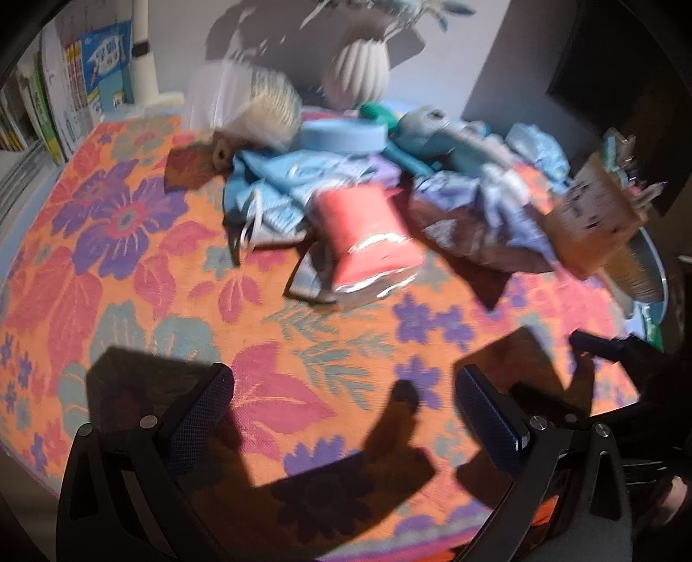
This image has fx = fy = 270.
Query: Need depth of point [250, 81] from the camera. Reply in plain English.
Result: Point [250, 81] sits about 13.9 cm away.
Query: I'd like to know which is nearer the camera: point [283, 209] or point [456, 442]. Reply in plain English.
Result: Closer: point [456, 442]
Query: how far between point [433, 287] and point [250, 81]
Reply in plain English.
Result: approx 19.7 cm
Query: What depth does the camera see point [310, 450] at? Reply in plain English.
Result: Maybe 10.7 cm.
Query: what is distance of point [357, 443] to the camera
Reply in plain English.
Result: 11.3 cm from the camera.
